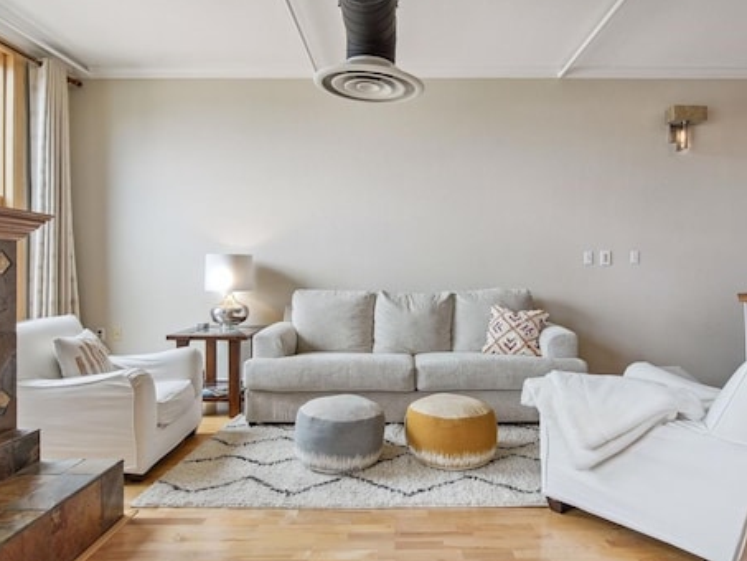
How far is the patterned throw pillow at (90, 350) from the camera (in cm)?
254.1
